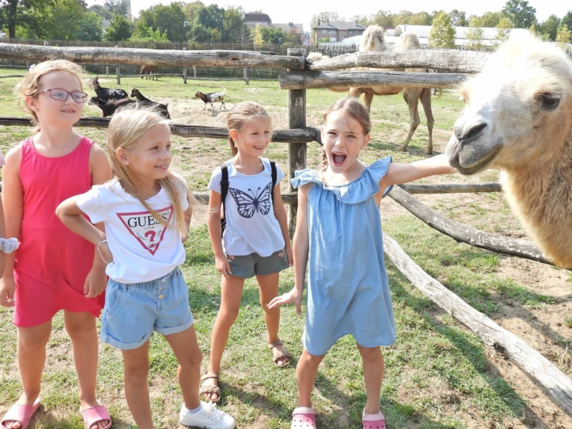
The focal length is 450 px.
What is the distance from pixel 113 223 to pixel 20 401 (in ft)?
4.64

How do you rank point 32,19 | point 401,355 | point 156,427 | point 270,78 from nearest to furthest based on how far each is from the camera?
1. point 156,427
2. point 401,355
3. point 270,78
4. point 32,19

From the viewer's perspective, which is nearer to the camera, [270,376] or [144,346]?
[144,346]

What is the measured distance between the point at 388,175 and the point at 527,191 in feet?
2.33

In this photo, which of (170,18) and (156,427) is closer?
(156,427)

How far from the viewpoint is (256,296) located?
4.32 m

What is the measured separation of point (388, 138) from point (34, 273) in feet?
31.7

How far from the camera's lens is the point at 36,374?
8.98ft

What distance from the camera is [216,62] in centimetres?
467

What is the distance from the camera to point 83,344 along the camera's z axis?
8.84ft

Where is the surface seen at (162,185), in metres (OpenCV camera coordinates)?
(-0.62, -0.15, 2.33)

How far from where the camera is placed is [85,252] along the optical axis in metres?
2.49

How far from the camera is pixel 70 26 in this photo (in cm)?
5304

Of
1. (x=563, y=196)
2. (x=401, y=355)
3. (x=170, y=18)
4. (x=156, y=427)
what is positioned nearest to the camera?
(x=563, y=196)

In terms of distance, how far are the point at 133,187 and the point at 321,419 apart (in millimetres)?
1769

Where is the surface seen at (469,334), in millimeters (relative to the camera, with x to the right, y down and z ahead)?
(1499, 981, 3631)

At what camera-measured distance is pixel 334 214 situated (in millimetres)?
2353

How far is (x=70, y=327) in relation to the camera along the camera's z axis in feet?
8.72

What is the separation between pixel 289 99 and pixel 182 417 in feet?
10.9

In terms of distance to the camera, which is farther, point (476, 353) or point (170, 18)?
point (170, 18)

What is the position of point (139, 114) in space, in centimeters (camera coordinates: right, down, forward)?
(-70, -48, 220)

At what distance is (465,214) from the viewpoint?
6441 millimetres

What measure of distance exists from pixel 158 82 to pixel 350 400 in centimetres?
2411
